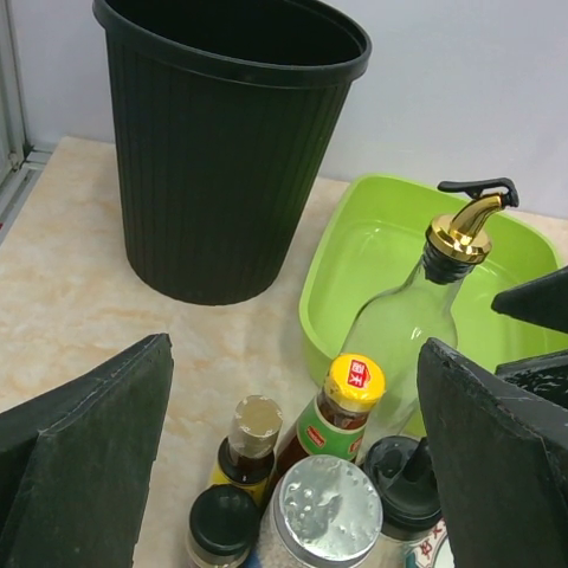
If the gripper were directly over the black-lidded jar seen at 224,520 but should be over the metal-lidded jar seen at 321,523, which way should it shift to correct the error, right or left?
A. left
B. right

B

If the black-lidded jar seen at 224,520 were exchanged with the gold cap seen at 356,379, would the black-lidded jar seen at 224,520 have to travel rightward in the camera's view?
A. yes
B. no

A

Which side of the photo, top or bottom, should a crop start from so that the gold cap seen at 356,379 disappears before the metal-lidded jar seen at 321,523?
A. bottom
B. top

B

